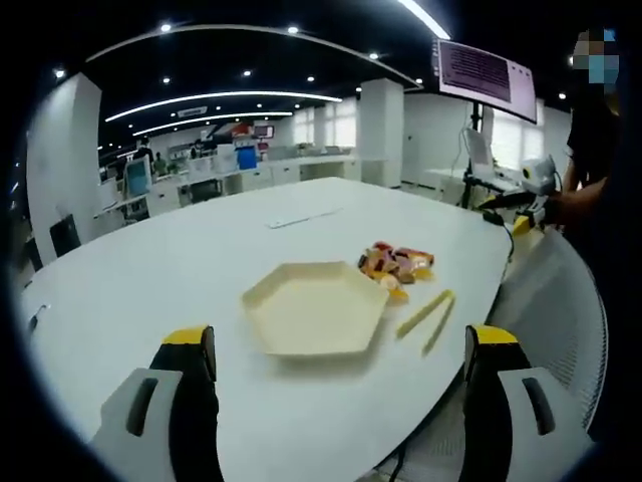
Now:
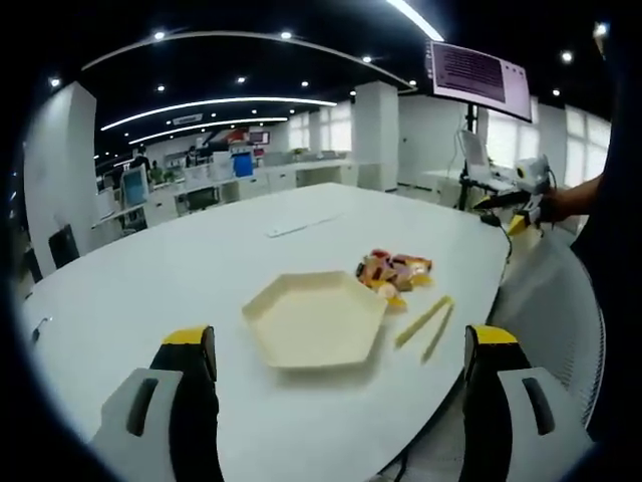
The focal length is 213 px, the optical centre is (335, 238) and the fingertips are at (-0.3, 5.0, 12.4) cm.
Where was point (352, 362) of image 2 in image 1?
[352, 351]
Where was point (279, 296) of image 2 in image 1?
[279, 285]
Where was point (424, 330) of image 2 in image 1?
[426, 322]
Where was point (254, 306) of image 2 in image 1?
[254, 294]
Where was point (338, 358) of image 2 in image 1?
[337, 348]
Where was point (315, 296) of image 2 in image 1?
[316, 286]
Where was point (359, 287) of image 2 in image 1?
[361, 278]
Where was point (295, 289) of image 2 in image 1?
[295, 278]
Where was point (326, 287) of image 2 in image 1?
[327, 277]
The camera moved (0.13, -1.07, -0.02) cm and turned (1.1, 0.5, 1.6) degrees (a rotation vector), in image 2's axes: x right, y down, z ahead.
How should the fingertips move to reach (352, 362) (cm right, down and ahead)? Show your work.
Match in image 1: (352, 351)
Lens distortion: too large to triangulate
Depth by eye: about 21.2 cm
Right of the camera: about 1.9 cm
Down from the camera: about 14.1 cm
From the fingertips = (right, down, depth) - fingertips = (1.9, 14.1, 21.2) - (-0.3, 5.0, 12.4) = (2.2, 9.1, 8.8) cm
Would closing now pinch that exact spot? no
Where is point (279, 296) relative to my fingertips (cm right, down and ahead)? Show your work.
Match in image 1: (279, 285)
Lens distortion: small
Corrected for the turn = (279, 285) rotated by (-1.1, -0.5, -1.6) degrees = (278, 291)
Disparity in y = 291 - 296 = -5 px, too small to triangulate
Depth by eye: about 35.6 cm
Right of the camera: about -10.0 cm
Down from the camera: about 10.3 cm
From the fingertips = (right, down, depth) - fingertips = (-10.0, 10.3, 35.6) - (-0.3, 5.0, 12.4) = (-9.7, 5.3, 23.2) cm
Would closing now pinch that exact spot? no
